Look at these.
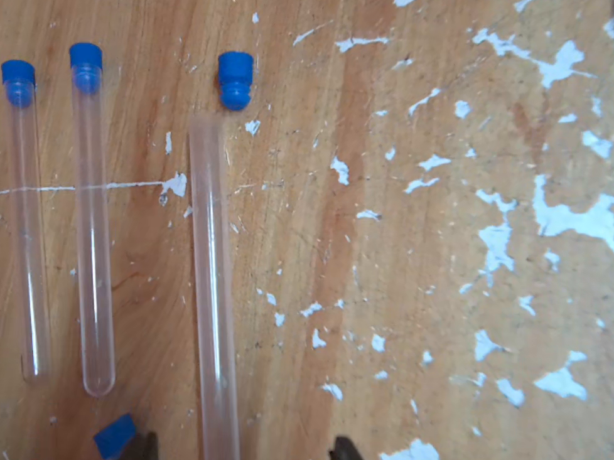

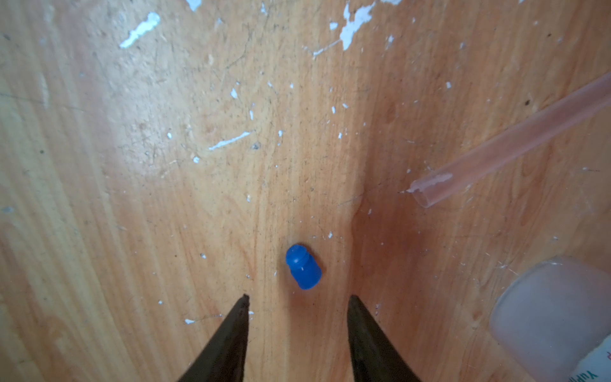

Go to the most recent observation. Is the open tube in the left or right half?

right

